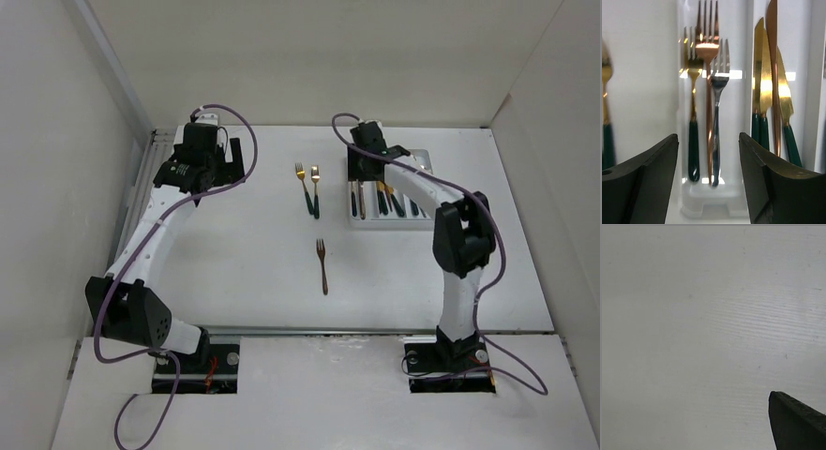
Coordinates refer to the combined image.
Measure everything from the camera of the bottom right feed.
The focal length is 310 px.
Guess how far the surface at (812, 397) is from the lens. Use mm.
376 mm
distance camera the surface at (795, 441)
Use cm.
11.5 cm
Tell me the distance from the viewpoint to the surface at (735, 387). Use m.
0.366 m
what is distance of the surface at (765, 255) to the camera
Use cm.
37.8 cm
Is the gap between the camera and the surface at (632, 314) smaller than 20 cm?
No
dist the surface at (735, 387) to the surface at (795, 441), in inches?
9.9 in
